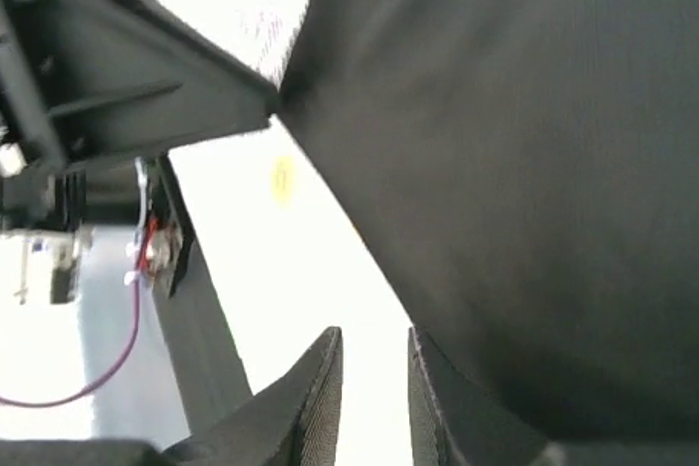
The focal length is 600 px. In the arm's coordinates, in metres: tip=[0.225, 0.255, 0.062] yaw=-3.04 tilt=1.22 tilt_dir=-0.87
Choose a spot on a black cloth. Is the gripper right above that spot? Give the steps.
Black cloth: at (578, 105)
Spot straight below the gripper: (518, 328)
Offset right in the picture ~ 0.022 m
Offset up in the picture ~ 0.061 m
Picture right, in the arm's axes = (cos(yaw), sin(yaw)) = (cos(-3.04), sin(-3.04)) = (-0.995, -0.101)
Picture up, in the arm's axes = (-sin(yaw), cos(yaw)) = (0.101, -0.995)
Move = offset right * picture right + offset up * picture up = 0.022 * (-0.995, -0.101) + 0.061 * (0.101, -0.995) = (-0.016, -0.063) m
New position = tip + move = (0.225, 0.255) + (-0.016, -0.063) = (0.209, 0.192) m
Length of the move = sqrt((-0.016)**2 + (-0.063)**2) = 0.065 m
Lined up (within 0.02 m)? 0.065 >= 0.02, so no
